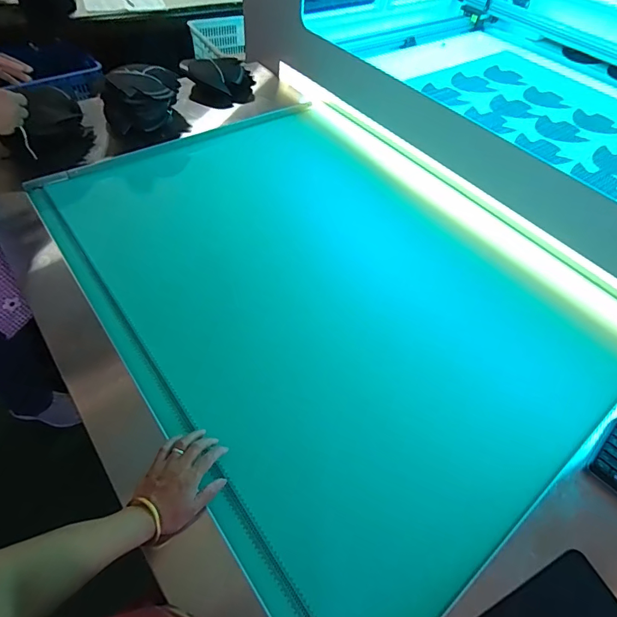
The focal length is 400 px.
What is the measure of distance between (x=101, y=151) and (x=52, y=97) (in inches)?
14.18

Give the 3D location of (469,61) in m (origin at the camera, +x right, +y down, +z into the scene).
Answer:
(0.767, -1.176, 1.879)

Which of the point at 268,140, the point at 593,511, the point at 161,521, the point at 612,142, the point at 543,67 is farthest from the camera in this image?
the point at 543,67

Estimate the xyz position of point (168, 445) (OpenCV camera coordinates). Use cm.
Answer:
(-21.7, 21.3, 62.1)

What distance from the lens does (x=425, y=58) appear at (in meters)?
1.833

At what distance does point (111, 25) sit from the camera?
7.094ft

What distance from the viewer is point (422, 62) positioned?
1811 millimetres

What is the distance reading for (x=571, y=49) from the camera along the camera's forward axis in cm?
197.3

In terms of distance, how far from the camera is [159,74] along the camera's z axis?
125.6 centimetres

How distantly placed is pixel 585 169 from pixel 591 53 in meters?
1.127

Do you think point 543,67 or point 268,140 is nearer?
point 268,140

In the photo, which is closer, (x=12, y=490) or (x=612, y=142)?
(x=12, y=490)

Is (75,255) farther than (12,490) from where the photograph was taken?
No

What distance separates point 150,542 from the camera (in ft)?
1.758

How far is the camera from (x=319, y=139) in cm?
129.4

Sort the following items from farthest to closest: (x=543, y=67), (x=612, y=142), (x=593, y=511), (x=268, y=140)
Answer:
(x=543, y=67) > (x=612, y=142) > (x=268, y=140) > (x=593, y=511)

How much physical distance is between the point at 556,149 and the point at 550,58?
95.1 centimetres

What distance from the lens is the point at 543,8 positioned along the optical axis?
2.028m

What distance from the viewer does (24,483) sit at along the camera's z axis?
1268mm

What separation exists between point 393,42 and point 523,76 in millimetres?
618

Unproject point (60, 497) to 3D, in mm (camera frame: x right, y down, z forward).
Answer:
(-803, 611, 1306)

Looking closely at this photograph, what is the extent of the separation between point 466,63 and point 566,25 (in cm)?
67.0

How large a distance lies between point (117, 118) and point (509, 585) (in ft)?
4.704
